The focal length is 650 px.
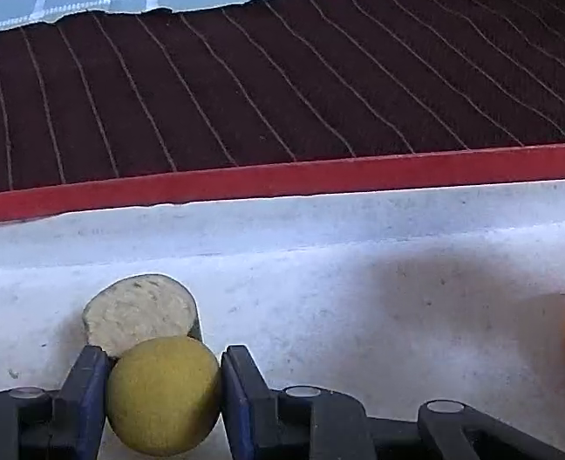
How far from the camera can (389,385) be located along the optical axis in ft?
0.628

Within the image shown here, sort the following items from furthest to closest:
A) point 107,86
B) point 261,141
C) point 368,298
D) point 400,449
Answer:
point 107,86 → point 261,141 → point 368,298 → point 400,449

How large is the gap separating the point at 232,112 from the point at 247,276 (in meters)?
0.111

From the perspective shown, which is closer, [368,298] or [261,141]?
[368,298]

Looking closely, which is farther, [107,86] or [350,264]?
[107,86]

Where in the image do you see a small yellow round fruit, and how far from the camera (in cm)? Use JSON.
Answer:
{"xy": [162, 394], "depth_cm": 12.7}

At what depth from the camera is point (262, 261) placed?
0.755 ft

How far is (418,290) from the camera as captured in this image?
0.217 metres

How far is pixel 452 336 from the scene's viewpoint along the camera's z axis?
20.2 cm

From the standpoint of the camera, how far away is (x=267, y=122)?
0.994 feet

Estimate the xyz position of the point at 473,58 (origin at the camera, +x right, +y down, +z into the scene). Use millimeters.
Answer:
(106, -91, 336)

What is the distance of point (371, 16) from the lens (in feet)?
1.237

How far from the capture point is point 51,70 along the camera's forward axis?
354mm

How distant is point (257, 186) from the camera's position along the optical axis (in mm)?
220

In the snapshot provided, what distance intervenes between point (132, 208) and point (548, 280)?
0.147m

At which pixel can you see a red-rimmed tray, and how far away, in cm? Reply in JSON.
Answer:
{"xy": [30, 205], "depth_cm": 21.5}

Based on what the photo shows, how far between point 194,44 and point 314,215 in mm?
180

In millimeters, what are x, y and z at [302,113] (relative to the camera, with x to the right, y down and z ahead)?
(10, -54, 306)

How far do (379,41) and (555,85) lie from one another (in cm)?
10.2
